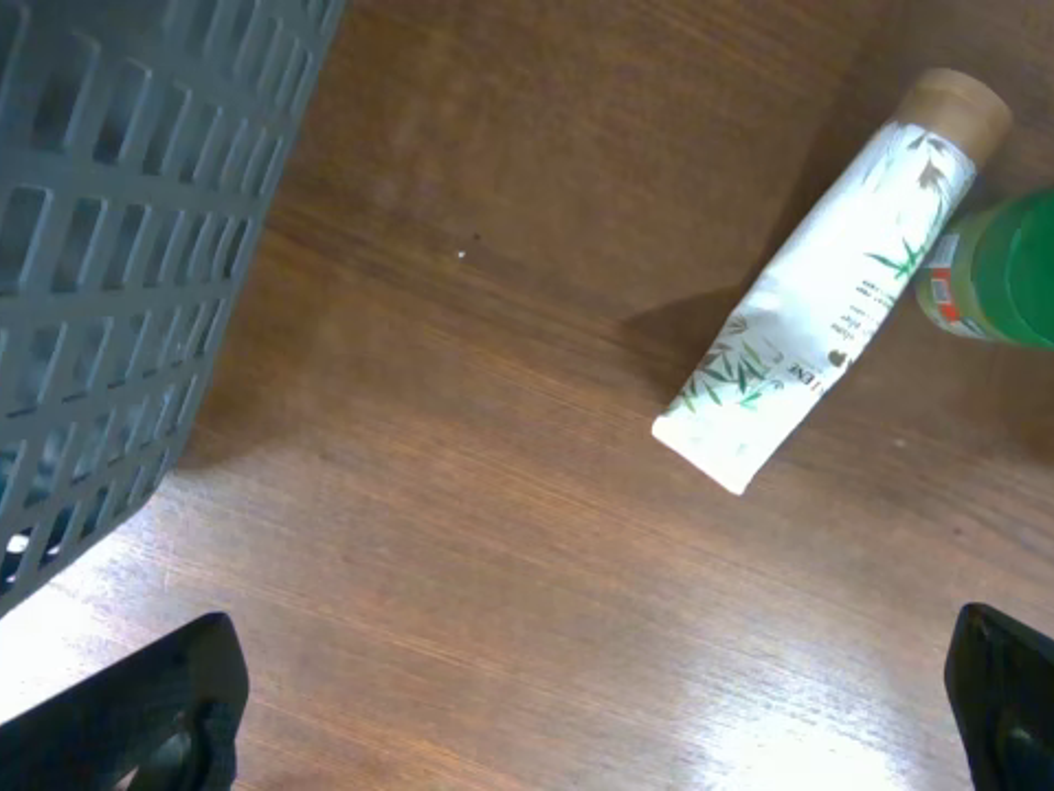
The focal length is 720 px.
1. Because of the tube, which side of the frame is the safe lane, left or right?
left
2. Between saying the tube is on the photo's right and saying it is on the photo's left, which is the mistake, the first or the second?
the second
